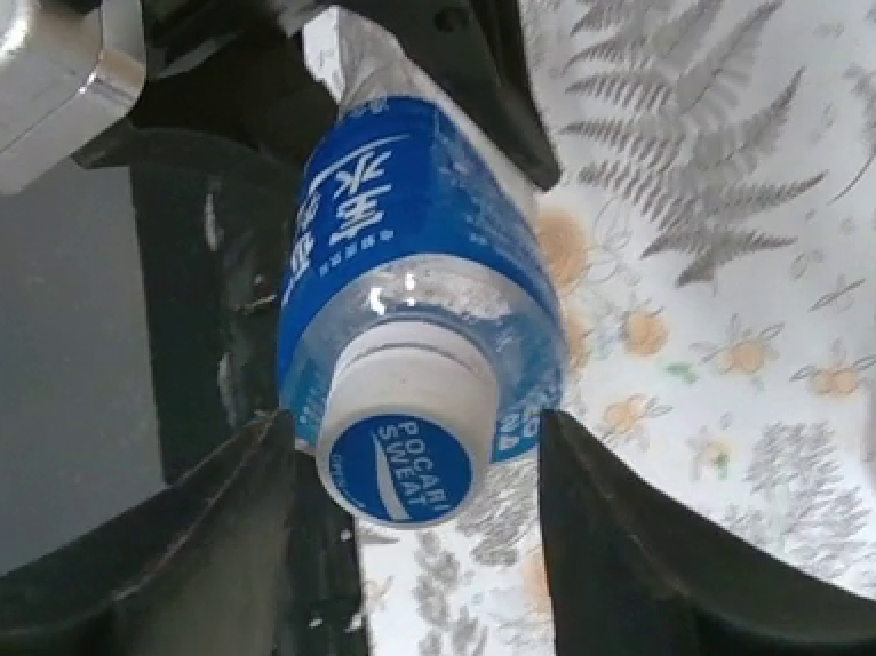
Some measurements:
<question>Please report the offset of the bottle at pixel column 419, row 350 from the fingertips as a signed x, y, z triple in centimetres along the camera axes x right, y down, z forward.</question>
<answer>(0.1, -1.3, 0.6)</answer>
<question>Give the coordinates of the label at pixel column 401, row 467 relative to where the fingertips meet when the gripper is closed, in centimetres, camera axes x right, y down, z forward.</question>
<answer>(-0.2, 0.6, 0.1)</answer>
